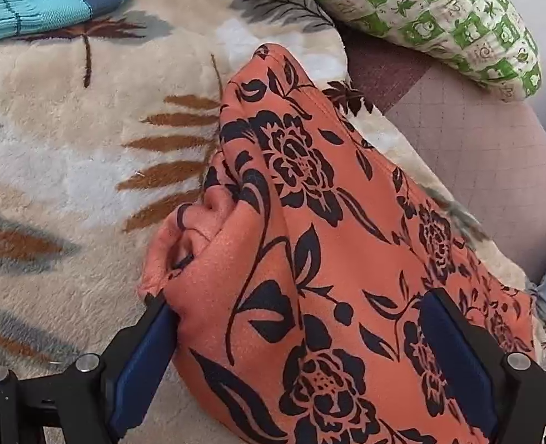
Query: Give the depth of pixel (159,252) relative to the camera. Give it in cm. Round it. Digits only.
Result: 12
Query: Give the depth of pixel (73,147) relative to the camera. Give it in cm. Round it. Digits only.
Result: 14
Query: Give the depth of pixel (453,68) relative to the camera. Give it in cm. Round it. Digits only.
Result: 37
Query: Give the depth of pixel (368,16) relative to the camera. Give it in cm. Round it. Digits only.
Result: 30
